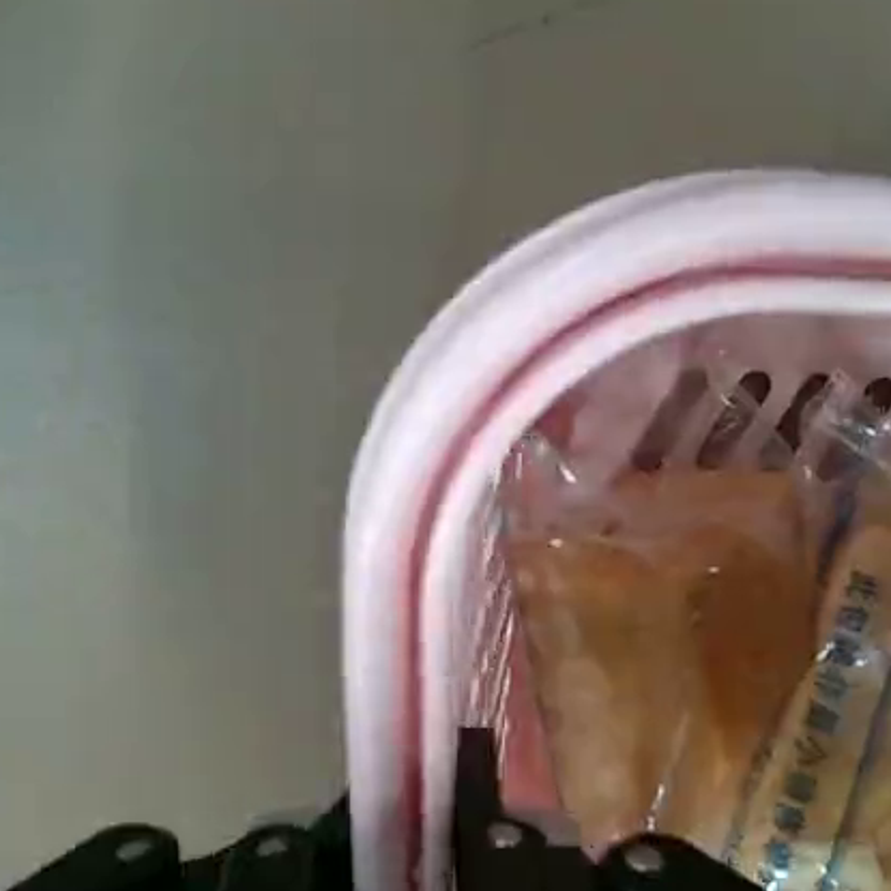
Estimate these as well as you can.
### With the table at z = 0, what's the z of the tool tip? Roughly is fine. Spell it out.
ten centimetres

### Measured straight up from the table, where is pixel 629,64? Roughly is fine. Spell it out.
zero centimetres

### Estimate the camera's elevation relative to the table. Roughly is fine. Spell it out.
twenty-four centimetres

